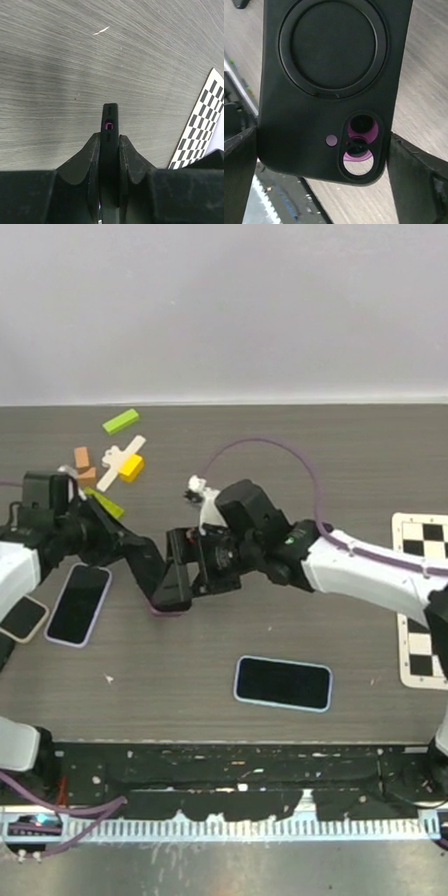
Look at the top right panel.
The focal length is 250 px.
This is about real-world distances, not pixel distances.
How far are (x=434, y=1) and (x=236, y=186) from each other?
195 millimetres

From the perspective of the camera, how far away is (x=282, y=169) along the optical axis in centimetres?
14.3

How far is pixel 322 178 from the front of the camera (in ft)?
0.466

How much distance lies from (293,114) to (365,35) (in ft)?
0.186

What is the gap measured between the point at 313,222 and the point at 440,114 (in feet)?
0.804

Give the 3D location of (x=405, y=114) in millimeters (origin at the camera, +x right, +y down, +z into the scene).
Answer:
(64, 2, 232)

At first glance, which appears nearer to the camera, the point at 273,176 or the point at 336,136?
the point at 336,136

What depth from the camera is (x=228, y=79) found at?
0.446 metres

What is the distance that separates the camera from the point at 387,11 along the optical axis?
0.119 m

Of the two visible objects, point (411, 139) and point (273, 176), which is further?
point (273, 176)

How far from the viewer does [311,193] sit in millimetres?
352

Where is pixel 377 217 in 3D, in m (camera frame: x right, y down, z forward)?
(0.046, 0.117, 0.276)

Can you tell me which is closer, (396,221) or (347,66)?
(347,66)

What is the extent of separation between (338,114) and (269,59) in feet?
0.154

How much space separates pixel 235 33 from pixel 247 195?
1.207 feet

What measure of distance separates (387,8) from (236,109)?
0.355m

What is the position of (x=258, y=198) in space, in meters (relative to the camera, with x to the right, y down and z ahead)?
(-0.145, 0.161, 0.453)

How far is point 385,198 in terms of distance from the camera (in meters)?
0.265

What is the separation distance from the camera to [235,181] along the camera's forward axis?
0.109m

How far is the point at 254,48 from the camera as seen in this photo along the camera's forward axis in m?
0.384

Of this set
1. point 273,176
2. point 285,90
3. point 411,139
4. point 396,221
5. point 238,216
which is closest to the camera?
point 238,216

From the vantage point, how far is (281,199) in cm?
40.0

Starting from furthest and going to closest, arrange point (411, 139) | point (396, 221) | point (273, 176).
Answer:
point (273, 176) > point (396, 221) > point (411, 139)
